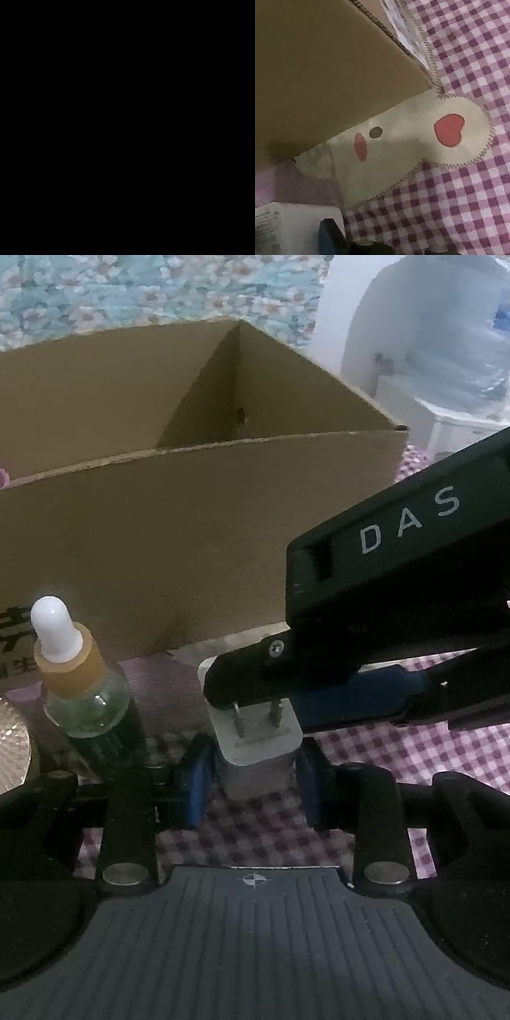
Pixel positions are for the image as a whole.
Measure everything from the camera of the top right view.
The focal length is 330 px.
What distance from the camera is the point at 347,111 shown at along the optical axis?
0.179 m

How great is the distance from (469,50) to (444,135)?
48 millimetres

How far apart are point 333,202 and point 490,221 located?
0.301 feet

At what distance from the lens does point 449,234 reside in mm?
155

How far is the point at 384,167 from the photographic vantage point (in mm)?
183

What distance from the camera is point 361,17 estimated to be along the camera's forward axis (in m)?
0.117

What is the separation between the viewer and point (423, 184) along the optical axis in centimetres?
17.0

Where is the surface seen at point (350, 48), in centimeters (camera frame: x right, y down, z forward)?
(-1.2, -3.1, 13.1)

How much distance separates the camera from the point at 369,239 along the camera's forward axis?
17.5cm

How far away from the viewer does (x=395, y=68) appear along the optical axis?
0.153 meters

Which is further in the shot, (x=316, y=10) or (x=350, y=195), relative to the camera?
(x=350, y=195)

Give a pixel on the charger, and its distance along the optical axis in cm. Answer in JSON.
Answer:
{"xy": [289, 236], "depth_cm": 12.5}

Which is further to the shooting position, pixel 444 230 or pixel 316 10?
pixel 444 230

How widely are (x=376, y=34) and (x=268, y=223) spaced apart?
3.39 inches

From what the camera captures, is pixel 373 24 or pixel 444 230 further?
pixel 444 230

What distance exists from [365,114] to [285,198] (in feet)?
0.258

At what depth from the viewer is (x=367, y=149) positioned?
7.54 inches

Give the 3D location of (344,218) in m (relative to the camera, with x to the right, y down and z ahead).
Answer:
(-0.020, 0.051, 0.186)
